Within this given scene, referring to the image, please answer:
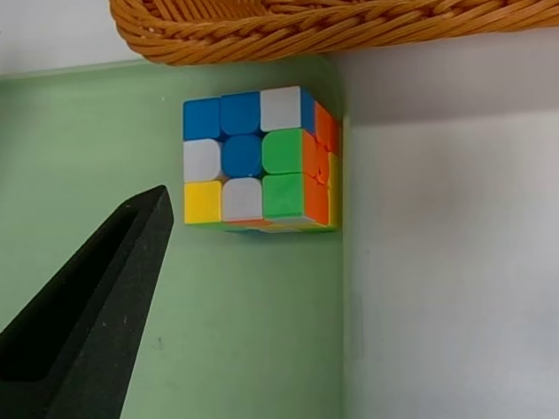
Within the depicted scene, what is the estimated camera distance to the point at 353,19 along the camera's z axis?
210mm

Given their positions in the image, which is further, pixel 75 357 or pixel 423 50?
pixel 423 50

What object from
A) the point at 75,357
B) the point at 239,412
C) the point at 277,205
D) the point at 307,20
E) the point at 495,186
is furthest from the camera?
the point at 239,412

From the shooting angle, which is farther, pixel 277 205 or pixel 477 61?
pixel 477 61

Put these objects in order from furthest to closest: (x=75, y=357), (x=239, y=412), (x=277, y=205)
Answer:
1. (x=239, y=412)
2. (x=277, y=205)
3. (x=75, y=357)

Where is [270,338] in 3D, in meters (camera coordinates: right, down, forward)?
(-0.004, 0.066, 0.295)

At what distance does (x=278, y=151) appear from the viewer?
245mm

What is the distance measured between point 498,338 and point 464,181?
0.254 feet

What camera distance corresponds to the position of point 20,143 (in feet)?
1.214

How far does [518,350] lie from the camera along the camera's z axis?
254mm

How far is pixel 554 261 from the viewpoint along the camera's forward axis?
256mm

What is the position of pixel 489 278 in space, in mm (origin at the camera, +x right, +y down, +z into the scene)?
(100, 33, 264)

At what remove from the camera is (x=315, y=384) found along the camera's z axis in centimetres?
28.3

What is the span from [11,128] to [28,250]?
78mm

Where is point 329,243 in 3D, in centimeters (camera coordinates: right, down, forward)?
(2.6, 1.7, 29.4)

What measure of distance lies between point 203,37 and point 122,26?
0.122ft

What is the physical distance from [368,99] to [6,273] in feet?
0.773

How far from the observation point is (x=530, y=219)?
0.863ft

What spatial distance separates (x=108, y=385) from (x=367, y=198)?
0.212 metres

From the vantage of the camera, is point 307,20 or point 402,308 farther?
point 402,308

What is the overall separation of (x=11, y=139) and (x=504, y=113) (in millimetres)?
290

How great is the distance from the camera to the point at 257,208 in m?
0.244

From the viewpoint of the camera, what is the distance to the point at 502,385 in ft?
0.833
